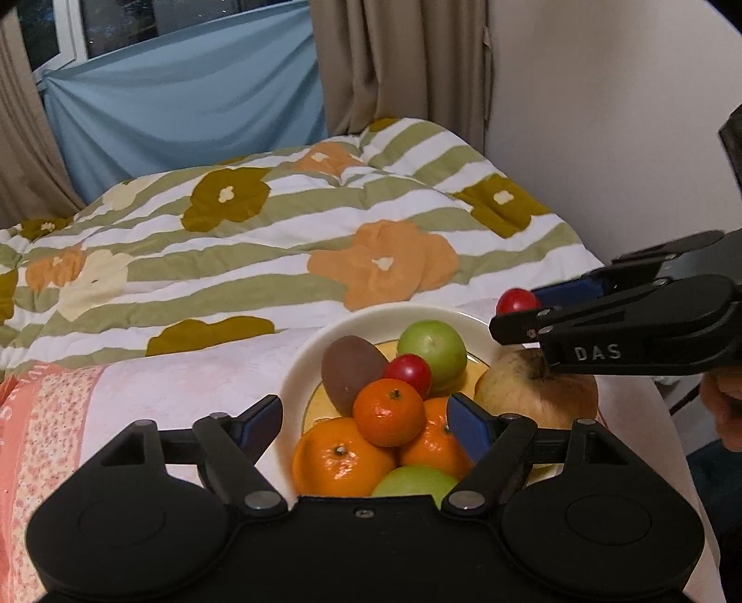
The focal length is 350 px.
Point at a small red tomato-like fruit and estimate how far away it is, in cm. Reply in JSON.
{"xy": [411, 369], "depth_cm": 20.7}
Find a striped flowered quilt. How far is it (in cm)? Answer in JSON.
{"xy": [194, 258], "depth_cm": 67.0}
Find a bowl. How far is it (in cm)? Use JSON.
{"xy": [382, 323], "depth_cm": 27.6}
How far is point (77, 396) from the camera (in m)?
0.26
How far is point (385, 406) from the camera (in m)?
0.17
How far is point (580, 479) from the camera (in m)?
0.06
